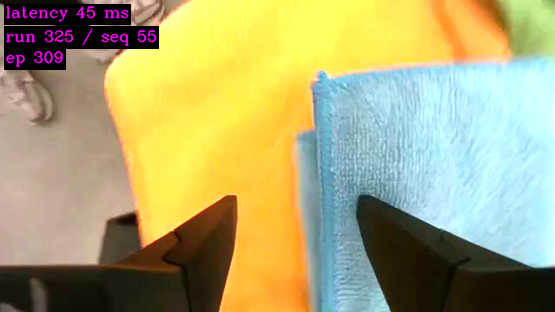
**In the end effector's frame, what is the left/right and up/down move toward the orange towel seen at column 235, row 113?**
Left by 3.0 centimetres, then up by 2.8 centimetres

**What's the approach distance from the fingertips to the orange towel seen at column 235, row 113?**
4.0 centimetres

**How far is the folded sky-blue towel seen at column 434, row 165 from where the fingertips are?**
5.3 centimetres

